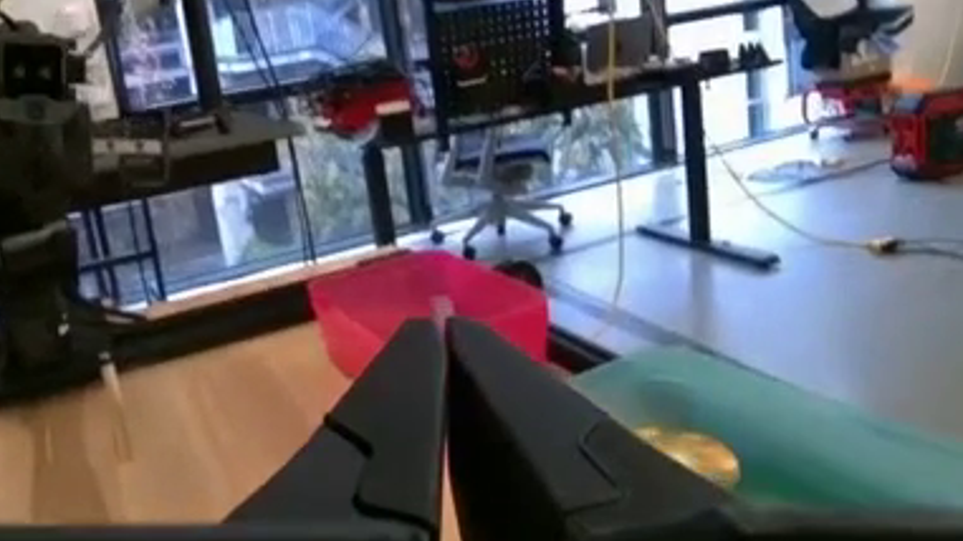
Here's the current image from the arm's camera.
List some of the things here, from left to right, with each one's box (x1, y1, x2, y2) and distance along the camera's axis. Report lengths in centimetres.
- pink plastic bin: [308, 250, 548, 377], 69.5 cm
- red tool box: [316, 63, 415, 139], 272.9 cm

